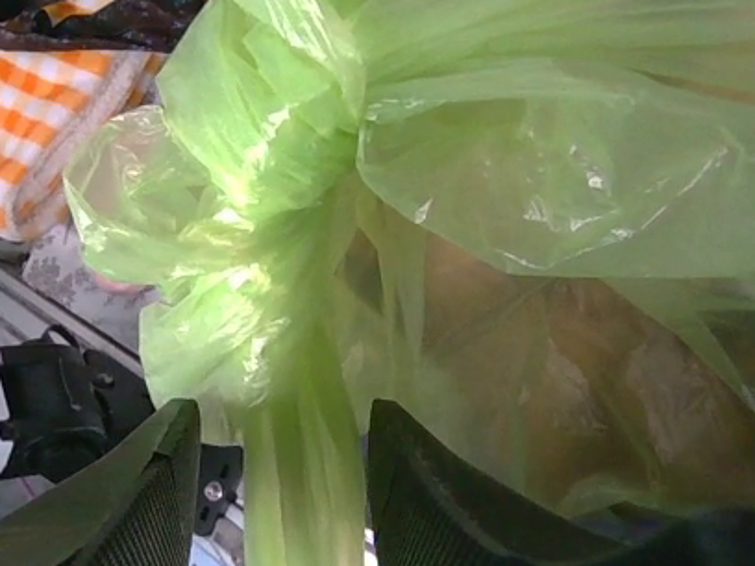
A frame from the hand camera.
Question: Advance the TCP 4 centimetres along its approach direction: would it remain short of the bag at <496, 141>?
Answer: Nope

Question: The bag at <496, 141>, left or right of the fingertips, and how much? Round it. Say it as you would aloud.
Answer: Right by four centimetres

